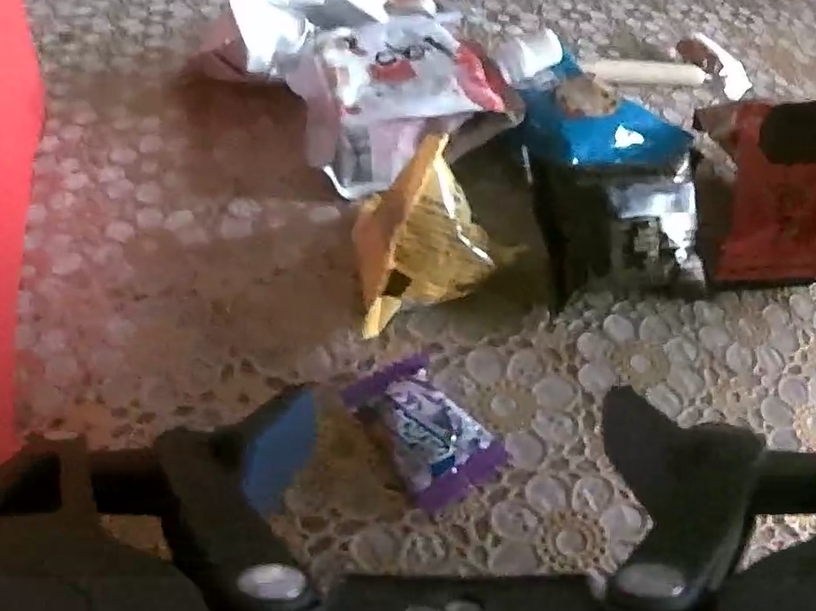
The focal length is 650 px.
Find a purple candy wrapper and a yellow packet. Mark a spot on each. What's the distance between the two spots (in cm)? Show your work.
Purple candy wrapper: pixel (443, 451), depth ≈ 16.4 cm
Yellow packet: pixel (419, 240), depth ≈ 19.1 cm
Gap in the image plane ≈ 5.6 cm
Depth gap = 19.1 - 16.4 = 2.7 cm
Straight-line distance = √(gap in the image plane² + depth gap²) = √(5.6² + 2.7²) = 6.2 cm
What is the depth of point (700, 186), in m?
0.224
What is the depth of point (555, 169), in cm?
20.7
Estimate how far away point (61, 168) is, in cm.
23.3
